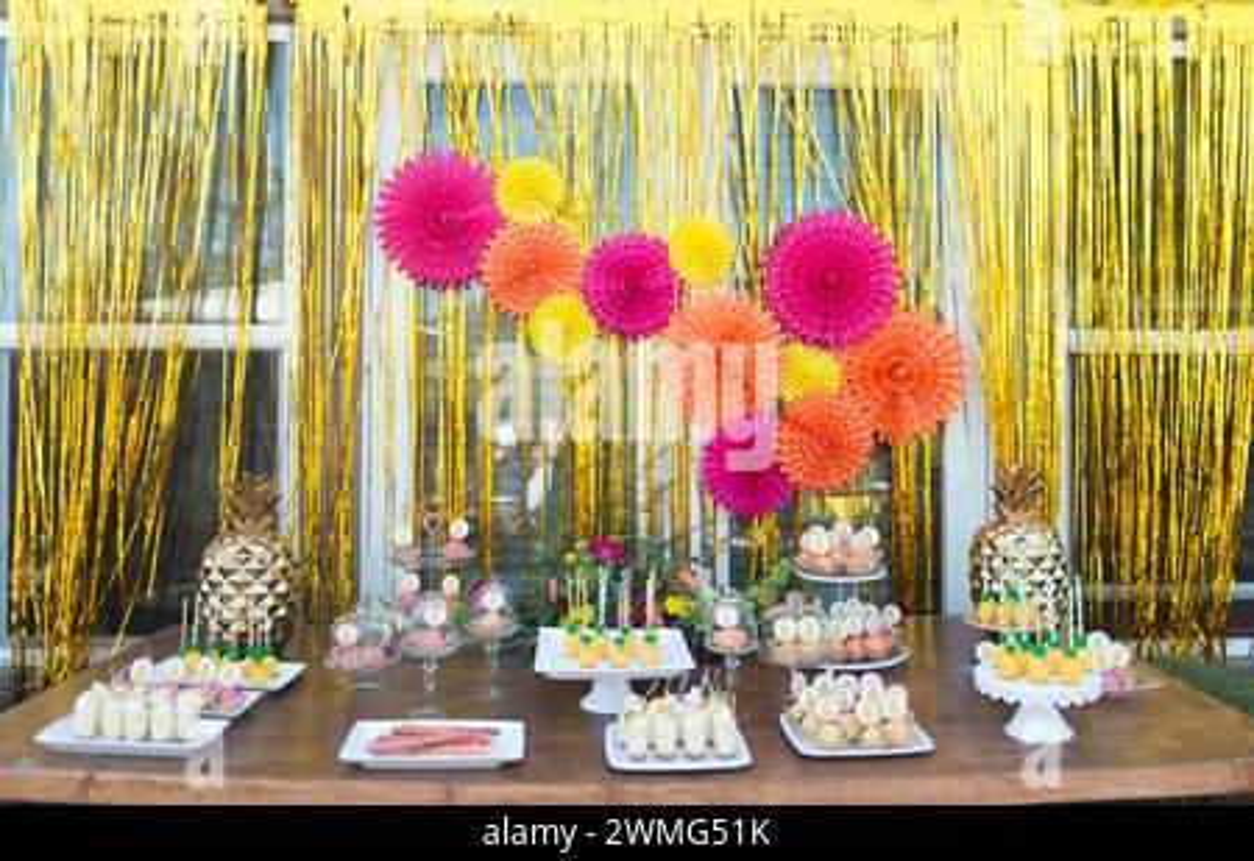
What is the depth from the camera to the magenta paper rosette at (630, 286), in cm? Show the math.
Edges: (632, 231), (632, 341)
Physical size across the line of sight: about 19.6 cm
Size in the image = 341 - 231 = 110 px
Focal length: about 1160 px
Depth = focal length * physical size / size in the image = 1160 * 19.6 / 110 = 206.7 cm
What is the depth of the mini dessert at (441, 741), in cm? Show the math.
Edges: (373, 739), (494, 739)
Physical size across the line of sight: about 16.6 cm
Size in the image = 494 - 373 = 121 px
Depth = focal length * physical size / size in the image = 1160 * 16.6 / 121 = 159.1 cm
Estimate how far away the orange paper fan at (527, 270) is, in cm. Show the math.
Edges: (481, 267), (583, 267)
Physical size across the line of sight: about 19.0 cm
Size in the image = 583 - 481 = 102 px
Depth = focal length * physical size / size in the image = 1160 * 19.0 / 102 = 216.1 cm
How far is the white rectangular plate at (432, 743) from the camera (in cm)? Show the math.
Edges: (342, 744), (526, 744)
Physical size across the line of sight: about 24.4 cm
Size in the image = 526 - 342 = 184 px
Depth = focal length * physical size / size in the image = 1160 * 24.4 / 184 = 153.8 cm
